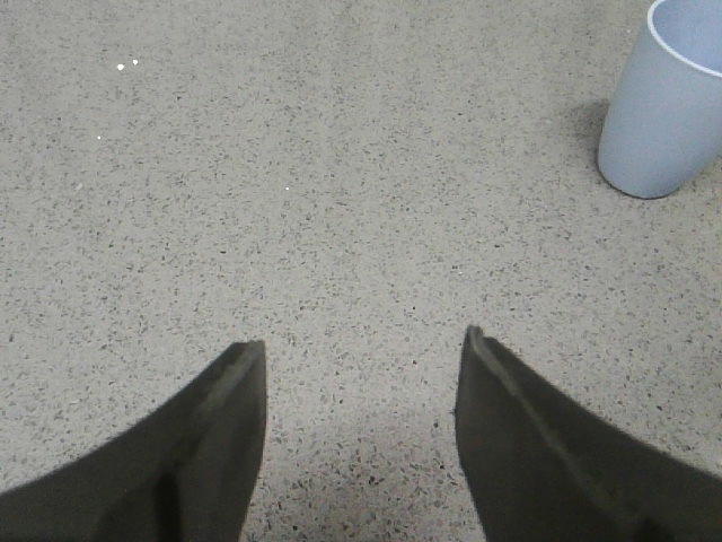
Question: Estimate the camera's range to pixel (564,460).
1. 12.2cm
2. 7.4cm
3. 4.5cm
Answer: 2

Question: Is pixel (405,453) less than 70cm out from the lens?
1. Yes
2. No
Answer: 1

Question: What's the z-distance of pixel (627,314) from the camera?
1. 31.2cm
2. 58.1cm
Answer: 1

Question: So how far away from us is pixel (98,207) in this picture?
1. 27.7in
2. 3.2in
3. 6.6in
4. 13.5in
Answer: 4

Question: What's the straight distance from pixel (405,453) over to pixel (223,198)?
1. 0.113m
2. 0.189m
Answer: 2

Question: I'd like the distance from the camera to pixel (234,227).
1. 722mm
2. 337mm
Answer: 2

